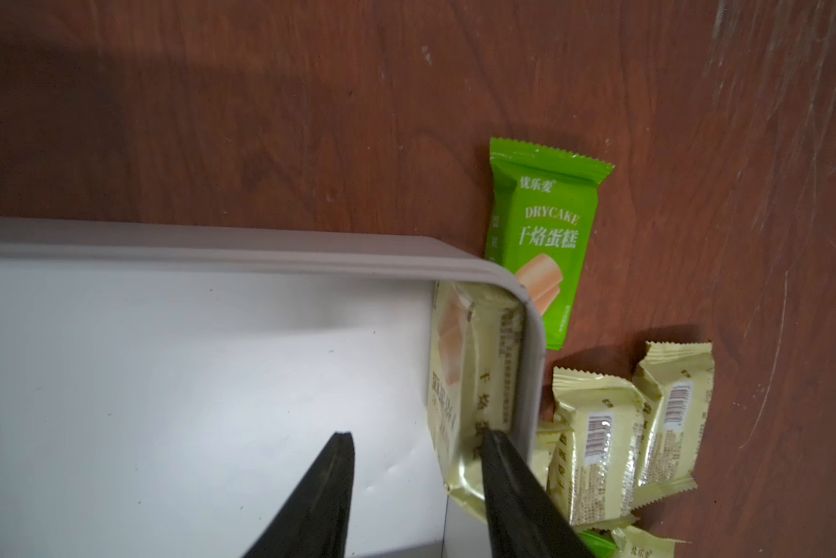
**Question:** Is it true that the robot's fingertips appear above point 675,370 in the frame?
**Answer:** no

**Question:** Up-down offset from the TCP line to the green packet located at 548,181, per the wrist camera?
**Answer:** up by 6.3 centimetres

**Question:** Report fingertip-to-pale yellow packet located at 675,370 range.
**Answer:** around 15.8 centimetres

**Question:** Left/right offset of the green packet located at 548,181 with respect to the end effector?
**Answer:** right by 5.0 centimetres

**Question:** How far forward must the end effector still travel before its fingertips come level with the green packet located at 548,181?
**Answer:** around 6.9 centimetres

